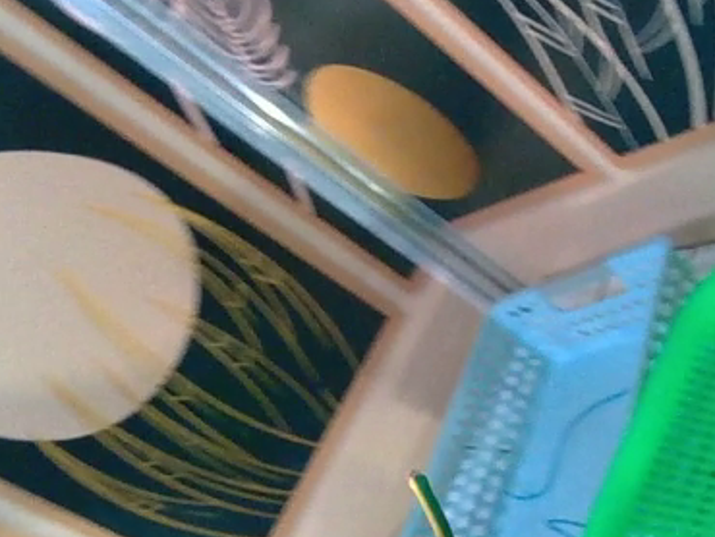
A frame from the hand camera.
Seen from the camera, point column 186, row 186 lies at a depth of 74.2 cm.
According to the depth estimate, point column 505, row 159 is 65.2 cm from the camera.
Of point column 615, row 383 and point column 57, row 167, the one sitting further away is point column 57, row 167.
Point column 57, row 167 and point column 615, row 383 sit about 51.2 cm from each other.
